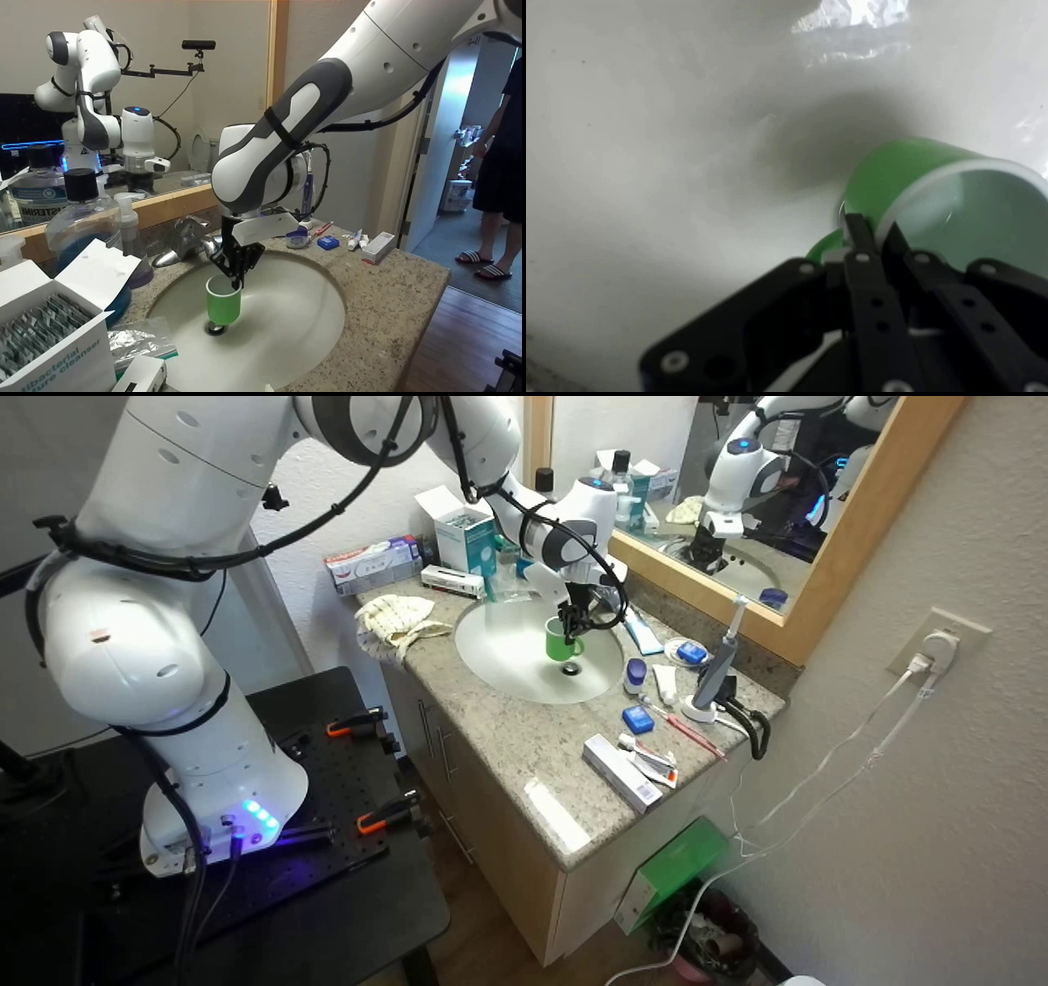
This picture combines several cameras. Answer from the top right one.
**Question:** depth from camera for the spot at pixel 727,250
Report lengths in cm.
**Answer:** 26.5

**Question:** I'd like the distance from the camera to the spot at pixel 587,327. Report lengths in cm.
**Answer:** 19.7

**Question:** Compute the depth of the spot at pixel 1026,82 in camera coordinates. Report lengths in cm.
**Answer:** 24.7

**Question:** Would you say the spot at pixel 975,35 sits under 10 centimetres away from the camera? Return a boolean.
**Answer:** False

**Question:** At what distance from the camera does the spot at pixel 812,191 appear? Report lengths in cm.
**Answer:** 26.4

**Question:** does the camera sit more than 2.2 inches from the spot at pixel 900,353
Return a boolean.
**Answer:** True

